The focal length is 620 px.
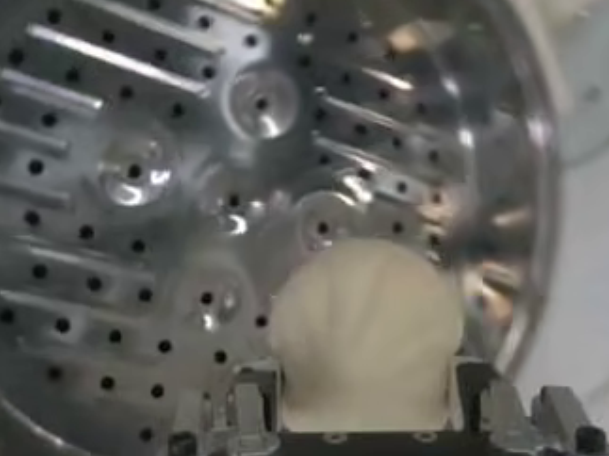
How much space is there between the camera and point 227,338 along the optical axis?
0.32m

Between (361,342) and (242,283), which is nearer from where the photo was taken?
(361,342)

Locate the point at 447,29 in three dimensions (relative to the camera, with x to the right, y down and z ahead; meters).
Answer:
(0.076, -0.105, 0.325)

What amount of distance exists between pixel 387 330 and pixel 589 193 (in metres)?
0.43

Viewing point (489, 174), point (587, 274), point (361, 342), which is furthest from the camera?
point (587, 274)

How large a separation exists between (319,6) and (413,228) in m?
0.13

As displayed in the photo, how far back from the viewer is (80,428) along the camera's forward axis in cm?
29.2

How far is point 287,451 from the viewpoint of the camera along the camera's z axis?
6.19 inches

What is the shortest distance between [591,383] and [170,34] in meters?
0.50

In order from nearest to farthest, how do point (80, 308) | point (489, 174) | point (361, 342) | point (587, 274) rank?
point (361, 342), point (80, 308), point (489, 174), point (587, 274)

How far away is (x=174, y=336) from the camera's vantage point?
1.028 ft

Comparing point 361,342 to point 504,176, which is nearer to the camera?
point 361,342

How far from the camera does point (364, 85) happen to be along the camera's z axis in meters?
0.34

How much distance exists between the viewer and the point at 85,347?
0.30 meters

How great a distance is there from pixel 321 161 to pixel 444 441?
0.20 m

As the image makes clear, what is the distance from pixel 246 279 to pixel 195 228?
0.04 meters

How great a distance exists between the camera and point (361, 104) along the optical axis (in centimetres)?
34.4

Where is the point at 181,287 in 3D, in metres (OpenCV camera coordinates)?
(-0.061, 0.030, 0.314)

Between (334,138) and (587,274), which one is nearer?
(334,138)

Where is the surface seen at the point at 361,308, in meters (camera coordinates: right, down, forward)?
(0.021, 0.029, 0.226)

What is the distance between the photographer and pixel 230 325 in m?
0.32

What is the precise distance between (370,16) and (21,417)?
0.26 meters

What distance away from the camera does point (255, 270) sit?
324 mm
